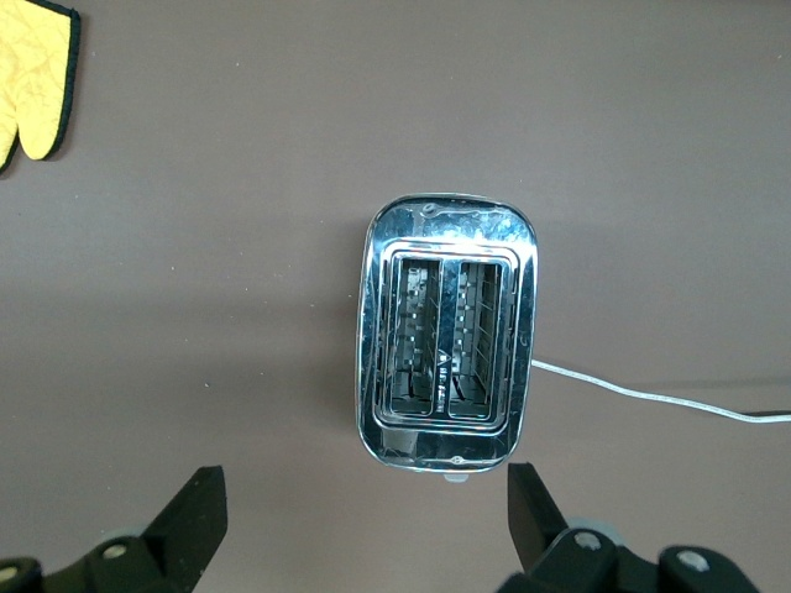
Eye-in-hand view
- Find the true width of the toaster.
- 15.6 centimeters
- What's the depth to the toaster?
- 42.3 centimeters
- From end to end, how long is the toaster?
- 25.1 centimeters
